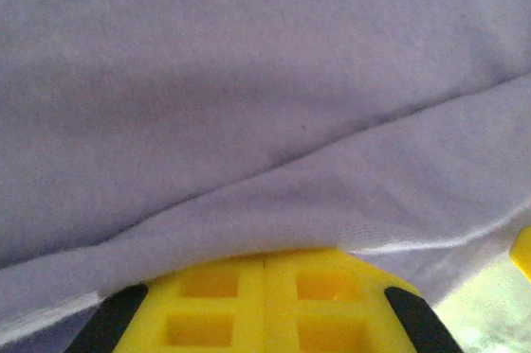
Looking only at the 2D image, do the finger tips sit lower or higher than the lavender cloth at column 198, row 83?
Lower.
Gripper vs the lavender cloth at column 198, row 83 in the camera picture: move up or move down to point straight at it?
Up.
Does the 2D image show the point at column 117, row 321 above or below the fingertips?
Below.
